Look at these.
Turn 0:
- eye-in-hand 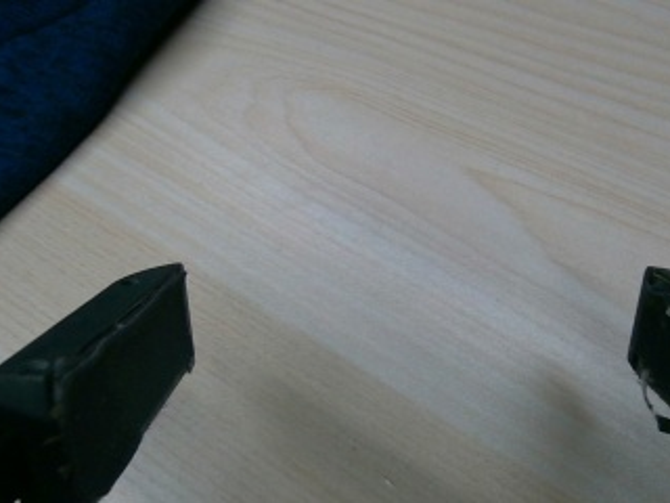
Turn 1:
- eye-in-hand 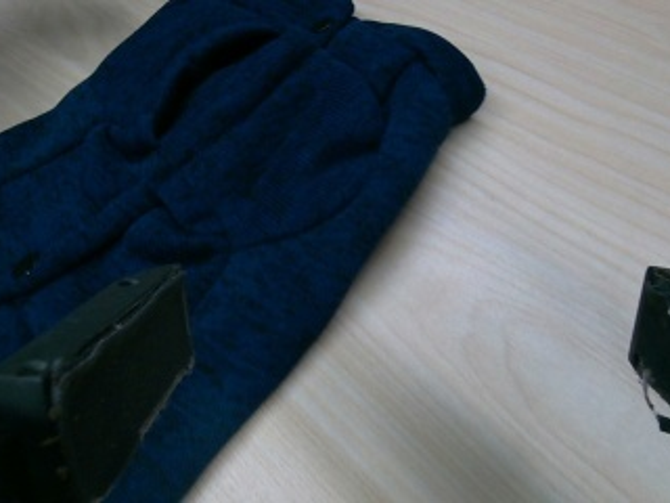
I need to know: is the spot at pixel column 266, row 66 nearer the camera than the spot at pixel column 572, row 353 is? no
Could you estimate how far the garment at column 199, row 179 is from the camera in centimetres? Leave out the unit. 18.6
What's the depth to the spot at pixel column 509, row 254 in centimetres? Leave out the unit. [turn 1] 17.1
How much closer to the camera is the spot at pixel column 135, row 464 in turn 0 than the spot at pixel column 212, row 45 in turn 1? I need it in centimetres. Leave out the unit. 10.1
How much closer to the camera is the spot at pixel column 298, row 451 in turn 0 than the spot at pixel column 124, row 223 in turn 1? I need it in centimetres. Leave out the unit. 8.5
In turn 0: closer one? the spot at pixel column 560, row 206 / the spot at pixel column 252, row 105 spot at pixel column 560, row 206
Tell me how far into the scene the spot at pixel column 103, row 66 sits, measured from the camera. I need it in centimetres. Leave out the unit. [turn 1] 24.1
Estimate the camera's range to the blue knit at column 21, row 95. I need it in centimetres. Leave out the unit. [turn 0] 15.9
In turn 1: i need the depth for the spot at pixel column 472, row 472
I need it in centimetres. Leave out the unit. 14.1
